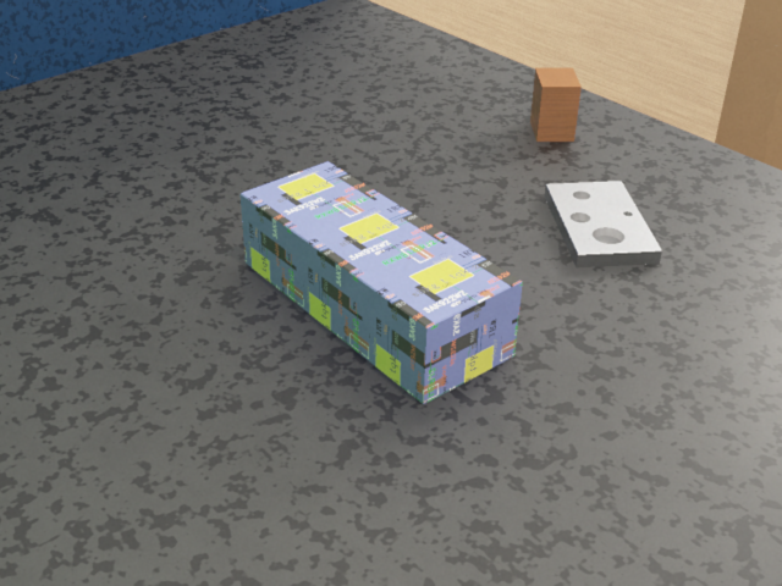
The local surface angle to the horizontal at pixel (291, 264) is 90°.
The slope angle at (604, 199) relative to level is 0°.
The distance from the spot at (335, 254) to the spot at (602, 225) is 22.8cm.
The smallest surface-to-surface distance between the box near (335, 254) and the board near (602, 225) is 10.7cm.
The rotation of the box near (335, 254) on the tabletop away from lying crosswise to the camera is 51°.
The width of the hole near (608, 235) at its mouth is 2.3cm.
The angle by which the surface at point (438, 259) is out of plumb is 90°.
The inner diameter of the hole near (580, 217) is 1.5cm.
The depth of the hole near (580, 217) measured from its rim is 0.7cm.
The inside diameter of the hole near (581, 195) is 1.4cm.
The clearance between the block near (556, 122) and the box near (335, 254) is 22.8cm.
